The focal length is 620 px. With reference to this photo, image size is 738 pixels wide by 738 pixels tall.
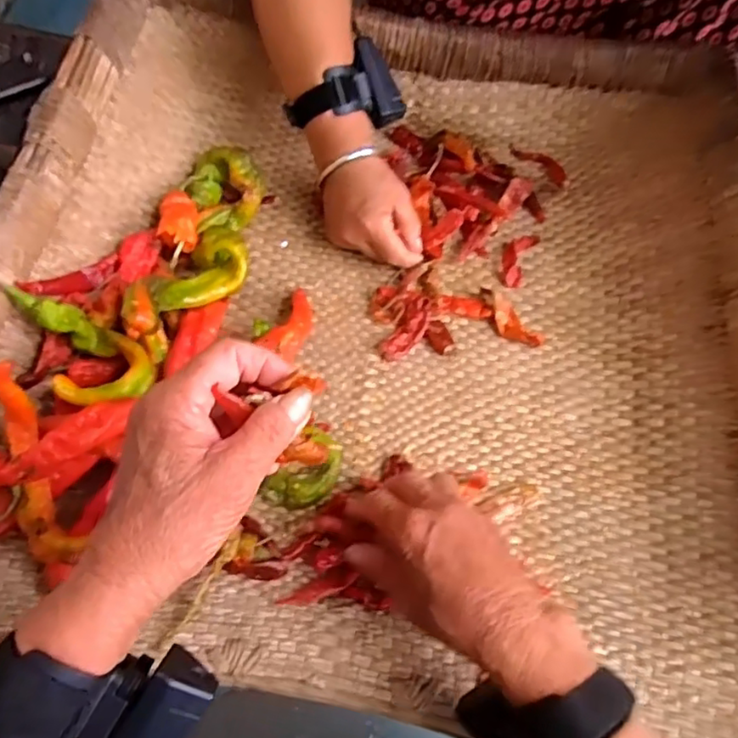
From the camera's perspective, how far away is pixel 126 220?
0.534 m

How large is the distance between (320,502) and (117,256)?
0.262 m

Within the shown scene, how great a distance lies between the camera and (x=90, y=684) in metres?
0.234

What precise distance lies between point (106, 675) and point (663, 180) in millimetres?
616

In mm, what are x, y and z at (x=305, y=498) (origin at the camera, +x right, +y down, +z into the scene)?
(-48, 98, 444)

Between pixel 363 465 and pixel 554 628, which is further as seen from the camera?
pixel 363 465

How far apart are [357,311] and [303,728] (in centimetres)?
50.6

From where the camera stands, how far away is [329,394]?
0.507m

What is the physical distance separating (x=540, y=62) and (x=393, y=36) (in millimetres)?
141

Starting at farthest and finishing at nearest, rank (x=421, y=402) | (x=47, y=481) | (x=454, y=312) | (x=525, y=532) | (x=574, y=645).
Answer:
1. (x=454, y=312)
2. (x=421, y=402)
3. (x=525, y=532)
4. (x=47, y=481)
5. (x=574, y=645)

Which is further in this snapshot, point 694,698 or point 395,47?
point 395,47

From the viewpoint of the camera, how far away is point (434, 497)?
38.0cm

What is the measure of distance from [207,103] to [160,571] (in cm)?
52.0

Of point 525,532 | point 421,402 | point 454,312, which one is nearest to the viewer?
point 525,532

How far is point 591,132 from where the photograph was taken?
2.238ft

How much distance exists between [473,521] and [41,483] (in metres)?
0.275

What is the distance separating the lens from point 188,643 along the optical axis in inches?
14.37

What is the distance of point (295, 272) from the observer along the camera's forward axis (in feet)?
1.875

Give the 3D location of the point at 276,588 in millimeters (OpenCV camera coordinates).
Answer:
(-65, 153, 412)

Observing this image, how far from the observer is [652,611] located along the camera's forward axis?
1.447ft

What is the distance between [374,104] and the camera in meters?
0.577

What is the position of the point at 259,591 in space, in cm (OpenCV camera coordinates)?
(-7.6, 15.4, 40.7)

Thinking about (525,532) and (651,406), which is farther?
(651,406)
